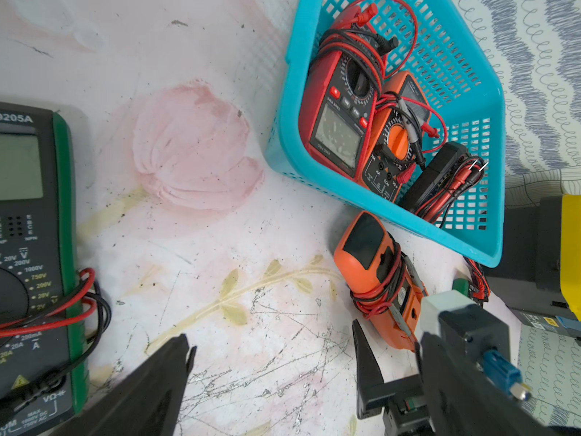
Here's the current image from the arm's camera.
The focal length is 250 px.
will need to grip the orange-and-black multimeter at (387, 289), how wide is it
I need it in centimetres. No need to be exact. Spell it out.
nine centimetres
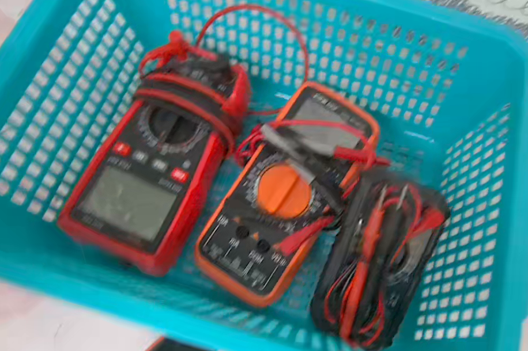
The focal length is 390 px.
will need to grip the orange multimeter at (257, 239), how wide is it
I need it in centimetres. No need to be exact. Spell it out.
eight centimetres
